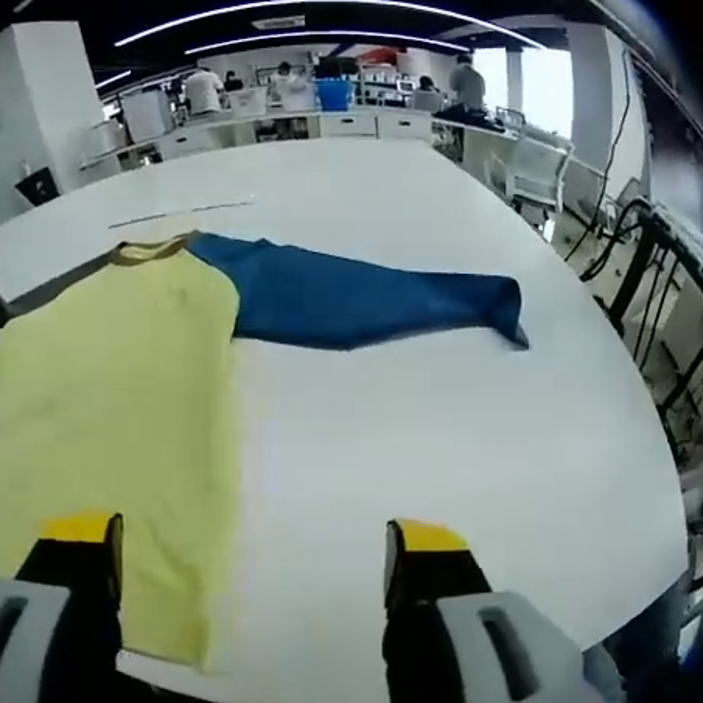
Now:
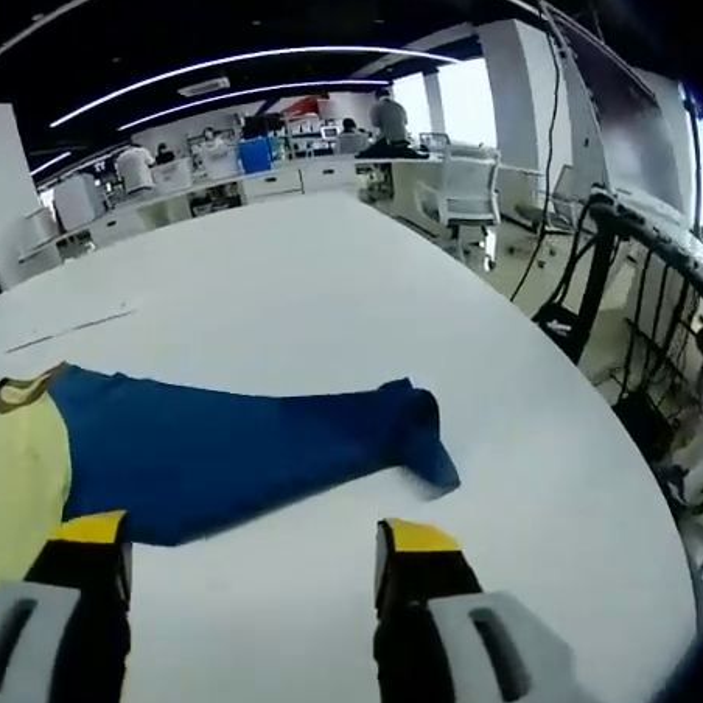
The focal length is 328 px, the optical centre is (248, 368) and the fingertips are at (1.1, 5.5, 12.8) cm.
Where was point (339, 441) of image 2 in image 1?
[448, 304]
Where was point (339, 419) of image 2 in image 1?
[449, 290]
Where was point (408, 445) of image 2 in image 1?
[496, 314]
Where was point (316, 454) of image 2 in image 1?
[436, 308]
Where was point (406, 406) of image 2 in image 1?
[500, 288]
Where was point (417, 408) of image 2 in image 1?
[508, 291]
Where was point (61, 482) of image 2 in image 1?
[229, 306]
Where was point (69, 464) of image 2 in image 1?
[235, 295]
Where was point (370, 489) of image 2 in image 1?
[467, 337]
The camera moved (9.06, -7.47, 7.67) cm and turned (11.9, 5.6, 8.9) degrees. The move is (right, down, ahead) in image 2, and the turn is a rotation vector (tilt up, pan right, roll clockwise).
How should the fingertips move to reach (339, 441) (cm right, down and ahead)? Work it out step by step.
In image 1: (448, 304)
Lens distortion: too large to triangulate
Depth by eye ≈ 19.4 cm
Right of the camera ≈ 5.6 cm
Down from the camera ≈ 4.5 cm
From the fingertips = (right, down, depth) - fingertips = (5.6, 4.5, 19.4) - (1.1, 5.5, 12.8) = (4.5, -1.0, 6.6) cm
Between the fingers? no
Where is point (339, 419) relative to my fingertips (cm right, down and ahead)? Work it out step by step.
In image 1: (449, 290)
Lens distortion: too large to triangulate
Depth by eye ≈ 20.6 cm
Right of the camera ≈ 5.9 cm
Down from the camera ≈ 3.3 cm
From the fingertips = (right, down, depth) - fingertips = (5.9, 3.3, 20.6) - (1.1, 5.5, 12.8) = (4.8, -2.2, 7.8) cm
Between the fingers? no
